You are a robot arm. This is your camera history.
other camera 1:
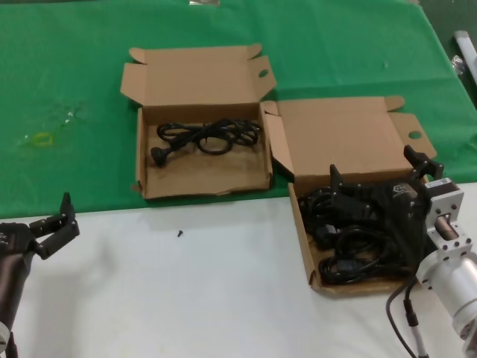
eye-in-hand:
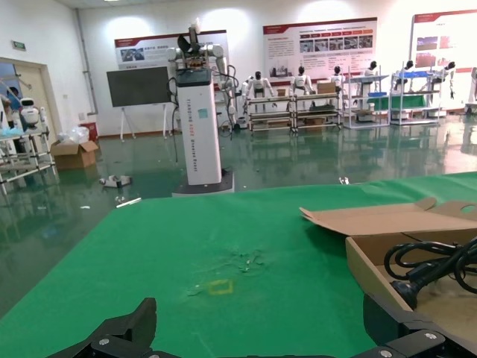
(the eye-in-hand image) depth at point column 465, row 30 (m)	5.97
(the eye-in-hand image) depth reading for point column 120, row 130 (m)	6.94
